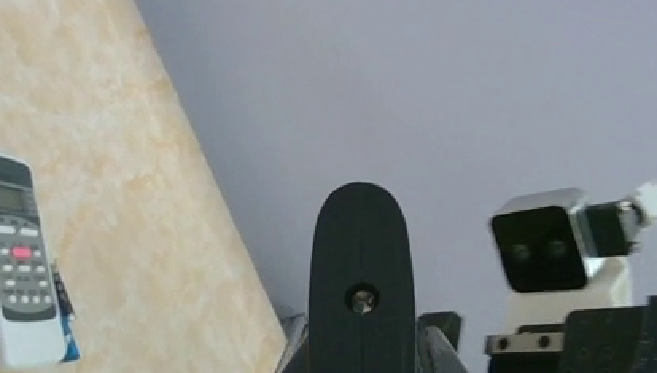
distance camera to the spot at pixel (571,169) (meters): 0.74
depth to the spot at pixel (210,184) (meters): 0.74
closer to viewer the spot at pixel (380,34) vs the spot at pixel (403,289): spot at pixel (403,289)
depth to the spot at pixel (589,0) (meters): 0.69
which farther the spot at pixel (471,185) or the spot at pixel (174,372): spot at pixel (471,185)
